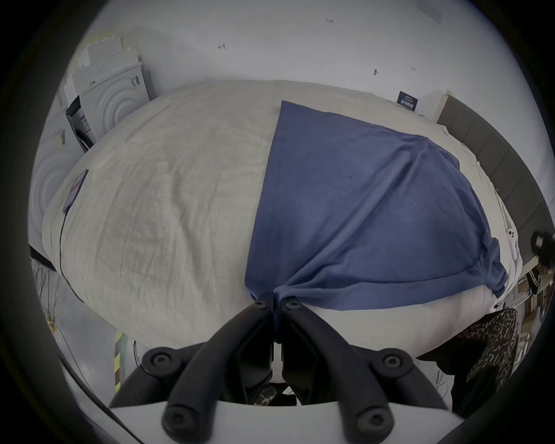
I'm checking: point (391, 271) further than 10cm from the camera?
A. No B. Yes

B

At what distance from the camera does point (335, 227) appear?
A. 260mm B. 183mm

B

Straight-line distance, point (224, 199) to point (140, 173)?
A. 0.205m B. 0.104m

A

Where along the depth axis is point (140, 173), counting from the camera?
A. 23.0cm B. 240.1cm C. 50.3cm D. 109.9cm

A

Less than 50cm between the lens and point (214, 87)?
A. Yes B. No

B

